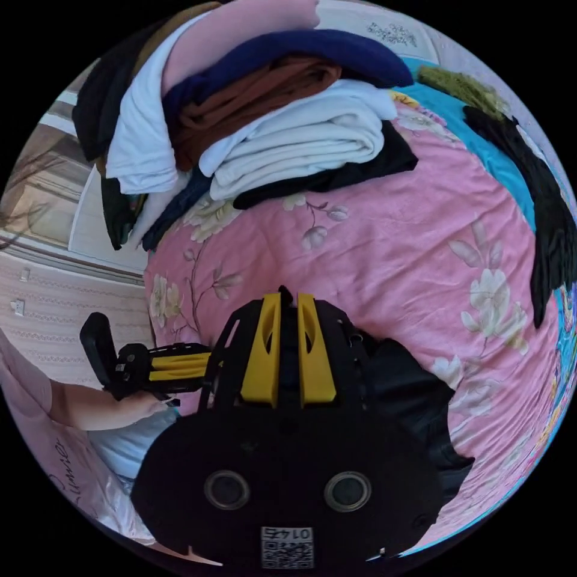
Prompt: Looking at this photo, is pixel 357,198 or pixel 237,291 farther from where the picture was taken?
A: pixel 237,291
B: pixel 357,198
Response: A

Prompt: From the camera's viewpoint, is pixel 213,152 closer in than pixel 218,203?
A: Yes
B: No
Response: A

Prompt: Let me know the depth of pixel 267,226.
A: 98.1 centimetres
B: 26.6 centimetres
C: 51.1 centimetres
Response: B

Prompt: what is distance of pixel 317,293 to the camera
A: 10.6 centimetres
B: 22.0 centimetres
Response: B

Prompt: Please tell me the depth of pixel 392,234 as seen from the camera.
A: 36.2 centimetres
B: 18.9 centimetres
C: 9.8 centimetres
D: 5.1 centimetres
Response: B

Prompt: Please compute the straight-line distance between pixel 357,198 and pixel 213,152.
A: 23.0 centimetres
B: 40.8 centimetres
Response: A

